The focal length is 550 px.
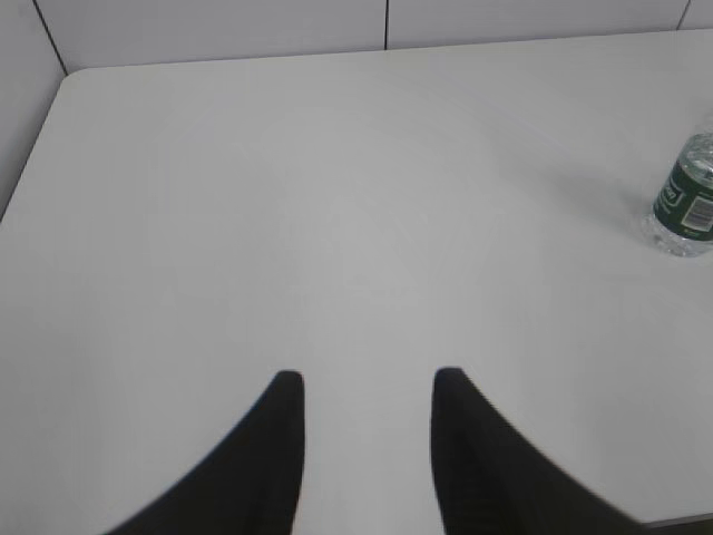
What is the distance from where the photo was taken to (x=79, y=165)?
55.5 centimetres

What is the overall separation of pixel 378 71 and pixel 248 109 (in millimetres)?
162

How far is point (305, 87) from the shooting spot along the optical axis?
0.640 m

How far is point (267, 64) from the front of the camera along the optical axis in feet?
2.221

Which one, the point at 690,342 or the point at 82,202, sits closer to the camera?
the point at 690,342

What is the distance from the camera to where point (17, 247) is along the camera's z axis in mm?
483

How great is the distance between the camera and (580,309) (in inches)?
16.48

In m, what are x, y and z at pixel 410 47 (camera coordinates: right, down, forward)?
(0.068, -0.254, 0.693)

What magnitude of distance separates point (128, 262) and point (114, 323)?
6.2cm

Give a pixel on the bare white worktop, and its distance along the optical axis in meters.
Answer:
[277,224], 0.491 meters

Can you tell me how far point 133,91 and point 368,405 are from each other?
479mm

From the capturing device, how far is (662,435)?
35.2cm

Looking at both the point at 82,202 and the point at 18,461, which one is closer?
the point at 18,461

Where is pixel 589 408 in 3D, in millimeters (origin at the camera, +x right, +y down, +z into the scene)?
(154, 105, 366)

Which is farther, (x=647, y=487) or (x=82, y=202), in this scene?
(x=82, y=202)

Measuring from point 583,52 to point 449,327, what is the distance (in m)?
0.440

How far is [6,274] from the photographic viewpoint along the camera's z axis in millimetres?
461

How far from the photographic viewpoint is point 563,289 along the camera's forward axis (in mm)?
432
